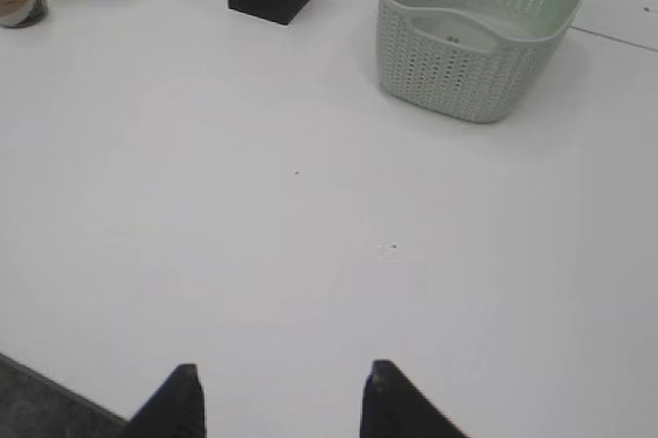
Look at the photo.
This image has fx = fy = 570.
(1) Left or right: where is the grey-green woven basket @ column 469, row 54 relative to the jaws?
Solution: Right.
(2) In the direction the fingers point, how far is the grey-green woven basket ahead of the jaws? Round it.
Solution: Roughly 15 in.
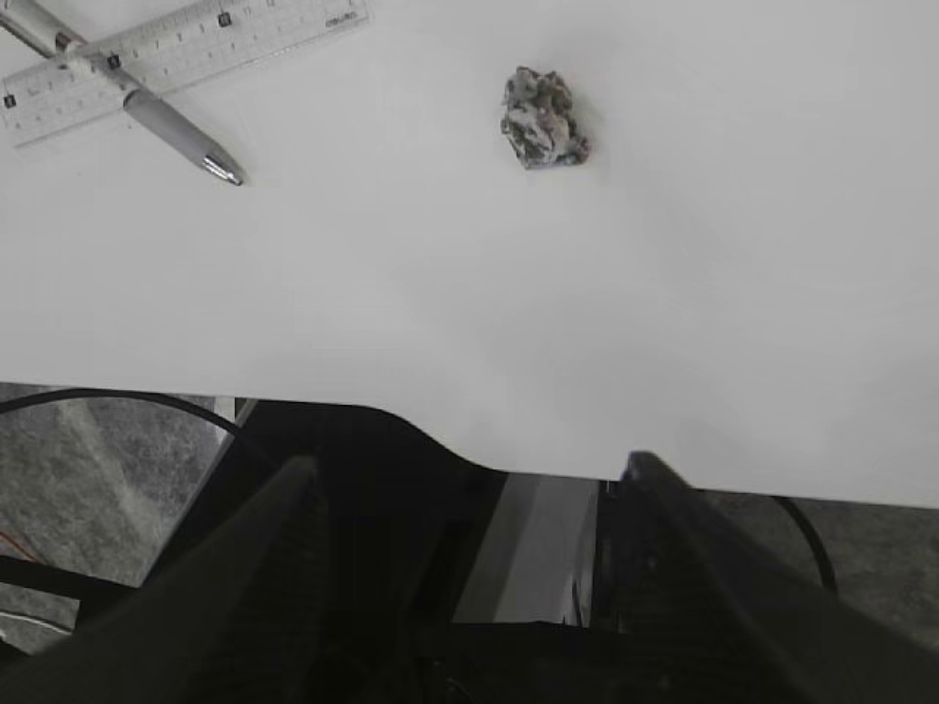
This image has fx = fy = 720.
(3) Left or right: where is the paper wad relative to the jaws?
Solution: Right.
(4) In the direction the fingers point, how far is the paper wad ahead of the jaws? Round it.
Solution: Roughly 6 in.
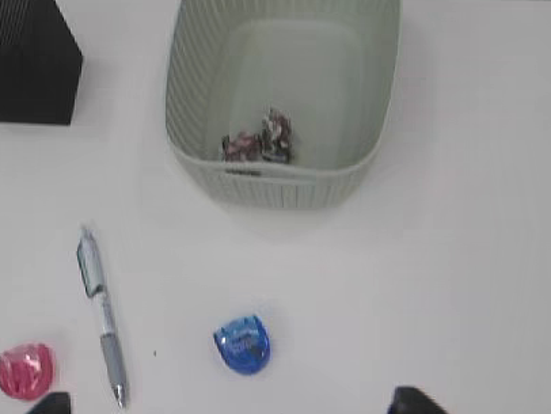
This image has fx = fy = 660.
(5) Left or right: where is the blue sharpener relative to the jaws?
Solution: Right.
(6) In the direction the fingers point, how far is the blue sharpener ahead of the jaws? Round it.
Solution: Roughly 12 in.
